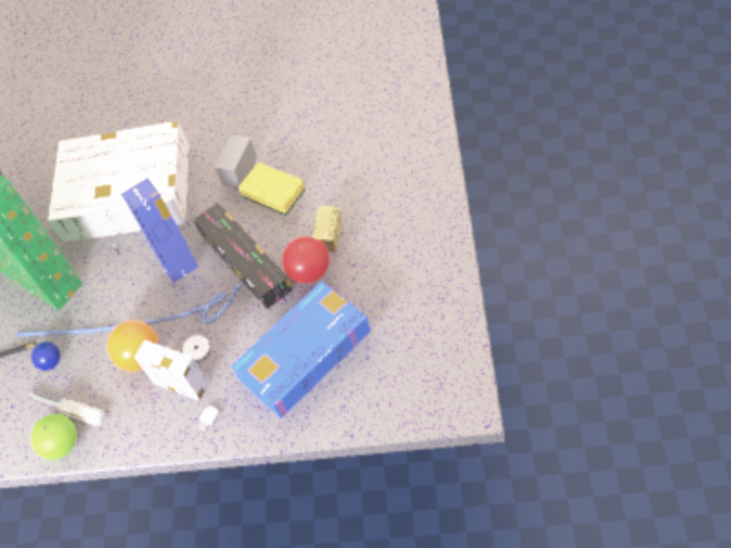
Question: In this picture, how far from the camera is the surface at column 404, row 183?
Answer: about 1.48 m

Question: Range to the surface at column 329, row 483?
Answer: about 2.09 m

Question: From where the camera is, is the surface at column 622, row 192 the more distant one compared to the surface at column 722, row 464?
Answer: yes

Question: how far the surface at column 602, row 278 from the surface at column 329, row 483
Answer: about 0.78 m

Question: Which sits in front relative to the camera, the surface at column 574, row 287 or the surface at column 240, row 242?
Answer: the surface at column 240, row 242

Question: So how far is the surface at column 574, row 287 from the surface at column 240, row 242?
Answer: about 1.07 m

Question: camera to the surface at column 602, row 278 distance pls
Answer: about 2.27 m

